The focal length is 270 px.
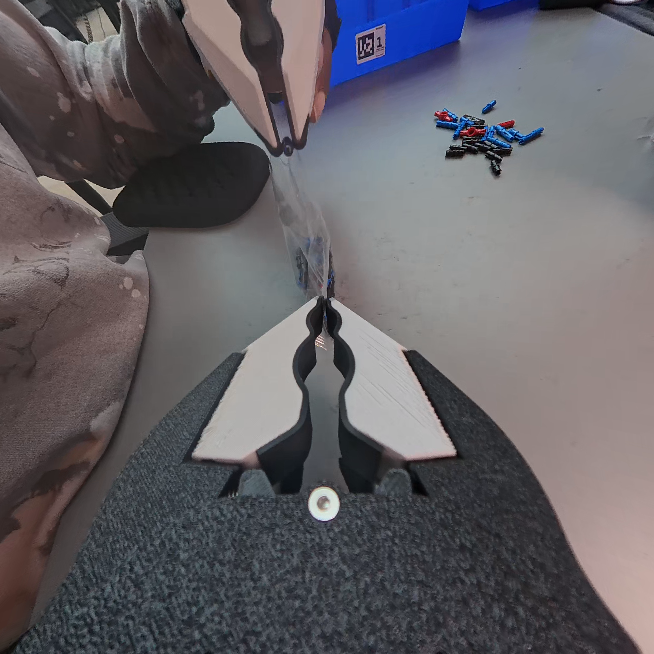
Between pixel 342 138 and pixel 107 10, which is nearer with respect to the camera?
pixel 342 138

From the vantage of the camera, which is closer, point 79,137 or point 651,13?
point 79,137

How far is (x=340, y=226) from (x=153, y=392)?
0.673 ft

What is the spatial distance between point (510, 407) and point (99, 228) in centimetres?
36.3

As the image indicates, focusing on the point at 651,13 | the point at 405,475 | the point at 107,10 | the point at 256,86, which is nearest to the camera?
the point at 405,475

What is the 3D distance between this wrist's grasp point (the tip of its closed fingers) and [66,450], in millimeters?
181

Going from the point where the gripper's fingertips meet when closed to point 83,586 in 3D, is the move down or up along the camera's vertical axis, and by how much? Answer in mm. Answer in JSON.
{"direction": "down", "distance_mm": 57}

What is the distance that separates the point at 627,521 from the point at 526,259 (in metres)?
0.156

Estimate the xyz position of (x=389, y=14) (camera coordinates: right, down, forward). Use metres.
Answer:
(0.077, -0.386, 0.338)

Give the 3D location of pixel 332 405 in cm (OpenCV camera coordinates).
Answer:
(0.3, 5.0, 17.4)

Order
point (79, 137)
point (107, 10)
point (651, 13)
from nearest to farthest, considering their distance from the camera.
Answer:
point (79, 137) → point (651, 13) → point (107, 10)

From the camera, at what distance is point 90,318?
0.191 meters

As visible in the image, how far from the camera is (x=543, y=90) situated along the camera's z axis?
0.957 ft

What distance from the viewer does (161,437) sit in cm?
6.8

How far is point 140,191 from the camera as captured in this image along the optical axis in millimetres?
313

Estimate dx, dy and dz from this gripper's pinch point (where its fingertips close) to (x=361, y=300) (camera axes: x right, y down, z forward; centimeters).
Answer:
(2.6, -0.6, 5.6)

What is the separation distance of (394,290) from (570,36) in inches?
16.77

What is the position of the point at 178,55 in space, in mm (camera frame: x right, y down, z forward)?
(-131, -239, 241)

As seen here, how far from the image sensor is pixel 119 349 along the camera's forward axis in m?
0.202

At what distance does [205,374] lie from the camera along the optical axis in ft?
0.662

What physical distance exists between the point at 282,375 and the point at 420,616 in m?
0.061

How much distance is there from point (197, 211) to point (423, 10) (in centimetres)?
38.2

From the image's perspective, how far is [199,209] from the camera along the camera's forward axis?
0.275m

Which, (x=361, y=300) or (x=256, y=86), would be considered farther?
(x=361, y=300)

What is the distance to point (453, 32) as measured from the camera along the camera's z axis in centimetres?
37.5

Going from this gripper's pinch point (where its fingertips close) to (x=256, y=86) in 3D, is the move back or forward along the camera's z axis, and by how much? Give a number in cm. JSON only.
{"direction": "back", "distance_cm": 3.2}

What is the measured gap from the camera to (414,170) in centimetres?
27.0
